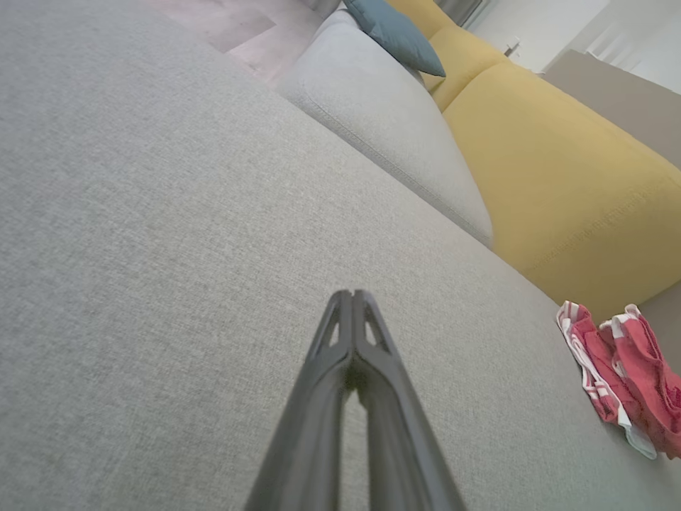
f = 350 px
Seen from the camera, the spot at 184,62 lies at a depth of 33 centimetres.
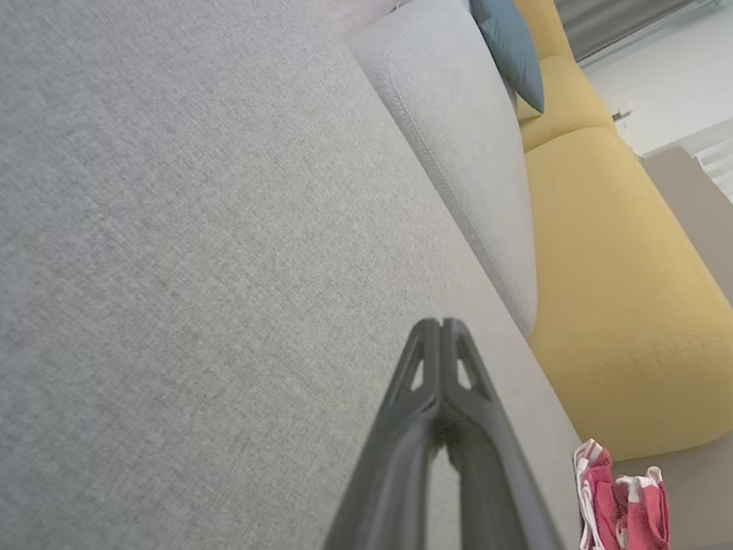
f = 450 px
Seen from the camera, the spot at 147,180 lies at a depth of 18 centimetres.
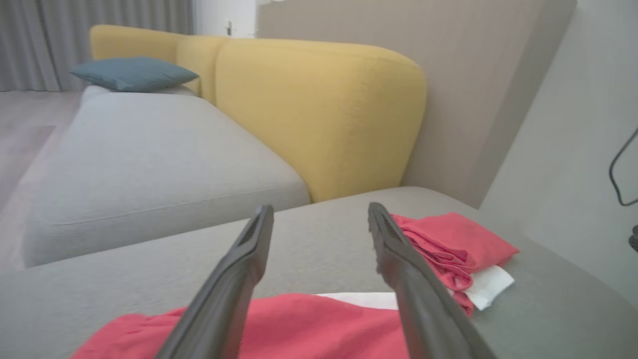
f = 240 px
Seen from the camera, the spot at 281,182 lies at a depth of 62 centimetres.
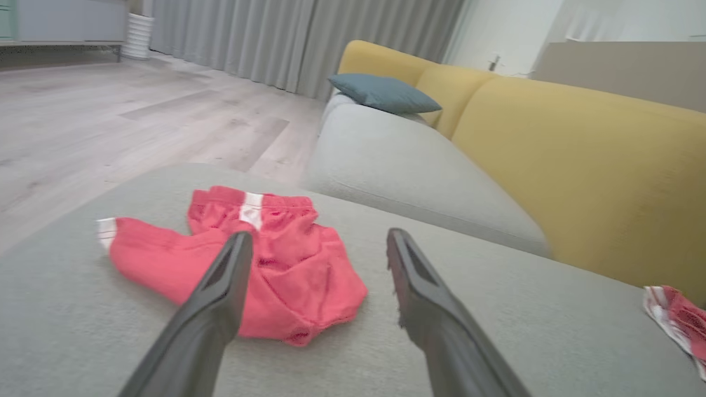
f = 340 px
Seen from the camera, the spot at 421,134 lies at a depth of 138 centimetres.
